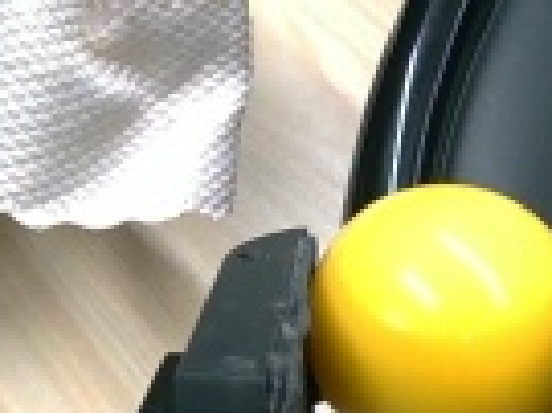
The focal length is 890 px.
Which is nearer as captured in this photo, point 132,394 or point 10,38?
point 10,38

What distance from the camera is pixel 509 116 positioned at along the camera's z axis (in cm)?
15.5

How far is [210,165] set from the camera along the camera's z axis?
0.215m

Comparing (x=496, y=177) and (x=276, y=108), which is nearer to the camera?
(x=496, y=177)

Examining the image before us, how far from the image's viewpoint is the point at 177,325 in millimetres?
258

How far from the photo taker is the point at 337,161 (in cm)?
28.9

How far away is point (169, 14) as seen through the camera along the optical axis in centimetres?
20.8

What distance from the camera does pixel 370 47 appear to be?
1.053 ft

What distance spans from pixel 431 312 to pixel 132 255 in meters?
0.190

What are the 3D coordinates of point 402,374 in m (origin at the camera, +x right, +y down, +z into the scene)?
(0.014, 0.018, 0.094)

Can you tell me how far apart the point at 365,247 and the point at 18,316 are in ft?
0.594

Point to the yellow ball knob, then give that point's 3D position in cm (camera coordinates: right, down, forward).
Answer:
(447, 320), at (1.9, 1.2, 9.4)

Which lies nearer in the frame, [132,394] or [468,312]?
[468,312]

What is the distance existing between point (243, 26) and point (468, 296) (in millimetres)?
132

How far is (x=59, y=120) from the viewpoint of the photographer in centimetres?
20.7

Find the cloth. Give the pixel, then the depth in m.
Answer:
(55, 26), 0.202 m

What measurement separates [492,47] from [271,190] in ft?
0.441

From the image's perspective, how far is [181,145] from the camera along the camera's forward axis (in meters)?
0.216

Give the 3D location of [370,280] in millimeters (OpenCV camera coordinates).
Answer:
(11, 9, 102)
